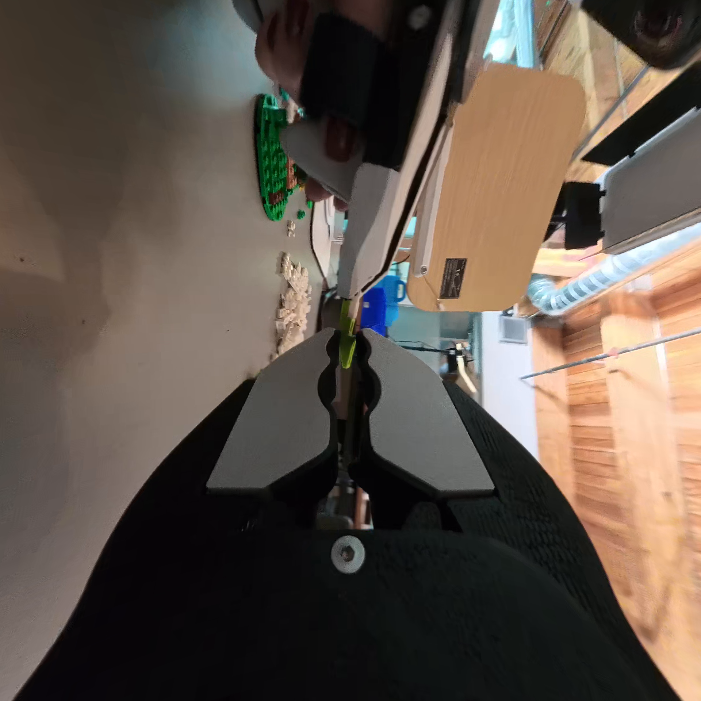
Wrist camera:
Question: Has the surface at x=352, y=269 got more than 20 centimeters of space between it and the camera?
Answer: No

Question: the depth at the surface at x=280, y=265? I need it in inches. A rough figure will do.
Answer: Estimated at 11 inches.

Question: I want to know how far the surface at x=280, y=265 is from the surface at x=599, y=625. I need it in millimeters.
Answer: roughly 278 millimeters

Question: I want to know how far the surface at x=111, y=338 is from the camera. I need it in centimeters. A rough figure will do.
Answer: Its depth is about 10 centimeters.

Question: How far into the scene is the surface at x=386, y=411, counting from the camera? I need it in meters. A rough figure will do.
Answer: Depth: 0.08 meters.

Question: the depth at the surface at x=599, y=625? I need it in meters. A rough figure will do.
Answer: The camera is 0.04 meters from the surface at x=599, y=625.

